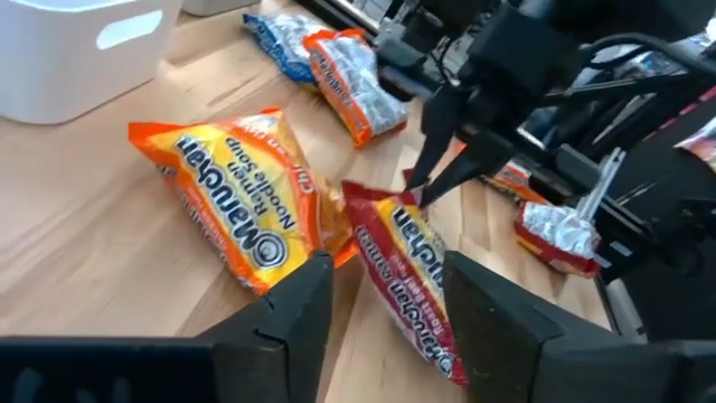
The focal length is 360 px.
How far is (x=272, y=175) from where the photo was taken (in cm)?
22.7

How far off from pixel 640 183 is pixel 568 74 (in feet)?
11.332

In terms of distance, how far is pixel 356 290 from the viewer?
263mm

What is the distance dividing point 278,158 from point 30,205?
131 mm

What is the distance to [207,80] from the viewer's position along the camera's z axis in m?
0.331

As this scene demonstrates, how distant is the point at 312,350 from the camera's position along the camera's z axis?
7.6cm

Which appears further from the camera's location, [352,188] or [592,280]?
[592,280]

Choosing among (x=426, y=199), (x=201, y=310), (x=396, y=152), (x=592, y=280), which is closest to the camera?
(x=201, y=310)

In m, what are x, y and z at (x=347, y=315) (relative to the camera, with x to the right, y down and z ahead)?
(-0.009, 0.075, 0.245)

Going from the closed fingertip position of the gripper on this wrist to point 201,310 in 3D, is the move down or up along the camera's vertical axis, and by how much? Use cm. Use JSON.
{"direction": "down", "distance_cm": 3.9}

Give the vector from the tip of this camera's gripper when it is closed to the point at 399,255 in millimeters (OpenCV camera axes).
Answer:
(15, 13, 119)

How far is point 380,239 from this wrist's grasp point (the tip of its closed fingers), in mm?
120

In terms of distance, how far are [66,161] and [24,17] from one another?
7.8cm

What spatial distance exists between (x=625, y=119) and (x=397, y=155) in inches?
16.49

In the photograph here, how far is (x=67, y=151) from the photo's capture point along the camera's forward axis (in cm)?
21.6

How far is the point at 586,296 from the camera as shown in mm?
439

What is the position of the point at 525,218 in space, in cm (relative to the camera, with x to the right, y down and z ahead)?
(20.0, 1.7, 43.9)

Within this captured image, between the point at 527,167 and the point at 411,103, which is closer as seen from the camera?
the point at 527,167

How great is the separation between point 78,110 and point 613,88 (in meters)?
0.659

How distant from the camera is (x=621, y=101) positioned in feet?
1.855

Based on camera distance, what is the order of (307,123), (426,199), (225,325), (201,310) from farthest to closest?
1. (307,123)
2. (426,199)
3. (201,310)
4. (225,325)

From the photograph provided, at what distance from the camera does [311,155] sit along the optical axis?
13.36 inches

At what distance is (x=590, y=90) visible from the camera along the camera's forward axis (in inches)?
21.94

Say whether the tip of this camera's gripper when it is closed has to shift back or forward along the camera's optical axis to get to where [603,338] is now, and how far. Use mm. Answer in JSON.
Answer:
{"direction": "back", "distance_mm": 51}

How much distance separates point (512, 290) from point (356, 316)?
0.183 meters

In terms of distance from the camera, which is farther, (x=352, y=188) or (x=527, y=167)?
(x=527, y=167)

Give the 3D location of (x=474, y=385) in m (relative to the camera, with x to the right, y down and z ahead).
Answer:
(0.027, 0.042, 0.084)
